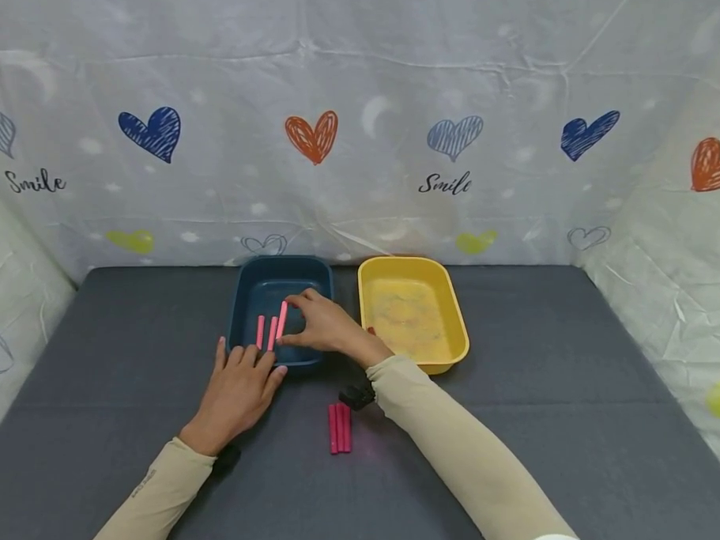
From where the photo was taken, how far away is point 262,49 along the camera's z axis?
435mm

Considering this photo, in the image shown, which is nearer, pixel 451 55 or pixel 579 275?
pixel 451 55

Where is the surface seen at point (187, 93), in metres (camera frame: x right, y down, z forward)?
(-0.208, -0.236, 0.462)

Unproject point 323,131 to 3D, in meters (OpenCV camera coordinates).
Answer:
(-0.050, -0.208, 0.531)

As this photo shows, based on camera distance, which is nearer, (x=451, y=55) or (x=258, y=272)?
(x=451, y=55)

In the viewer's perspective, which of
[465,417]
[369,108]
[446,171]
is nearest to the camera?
[465,417]

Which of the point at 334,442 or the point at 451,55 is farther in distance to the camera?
the point at 334,442

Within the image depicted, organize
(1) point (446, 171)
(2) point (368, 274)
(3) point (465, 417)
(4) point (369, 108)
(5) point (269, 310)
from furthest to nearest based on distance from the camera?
(2) point (368, 274) → (5) point (269, 310) → (1) point (446, 171) → (4) point (369, 108) → (3) point (465, 417)

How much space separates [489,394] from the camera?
61.8 centimetres

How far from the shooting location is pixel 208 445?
433mm

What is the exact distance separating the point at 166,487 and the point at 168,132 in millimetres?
463

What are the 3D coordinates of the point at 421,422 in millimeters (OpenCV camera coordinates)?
(73, 200, 463)

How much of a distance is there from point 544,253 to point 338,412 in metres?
0.551

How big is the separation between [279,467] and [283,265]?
0.388m

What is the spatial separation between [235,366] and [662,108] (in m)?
0.721

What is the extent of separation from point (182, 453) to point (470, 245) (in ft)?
1.968

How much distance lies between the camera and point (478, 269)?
821 millimetres

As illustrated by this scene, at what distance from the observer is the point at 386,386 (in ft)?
1.556

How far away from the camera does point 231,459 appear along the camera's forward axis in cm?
49.9

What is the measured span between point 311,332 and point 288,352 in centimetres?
13.0

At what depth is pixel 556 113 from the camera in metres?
0.567

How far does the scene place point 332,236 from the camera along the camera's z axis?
2.222 feet

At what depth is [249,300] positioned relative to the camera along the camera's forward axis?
2.254ft
